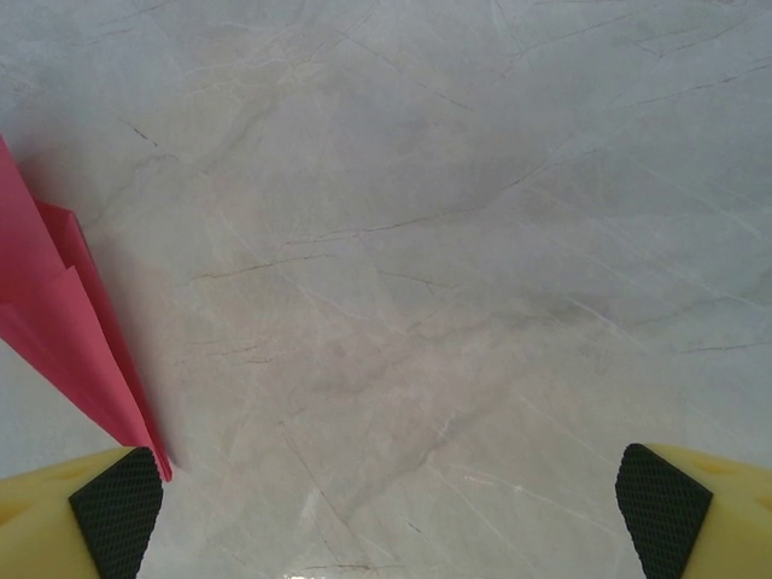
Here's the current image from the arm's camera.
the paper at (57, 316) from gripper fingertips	19 centimetres
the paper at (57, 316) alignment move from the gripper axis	left by 14 centimetres and down by 3 centimetres
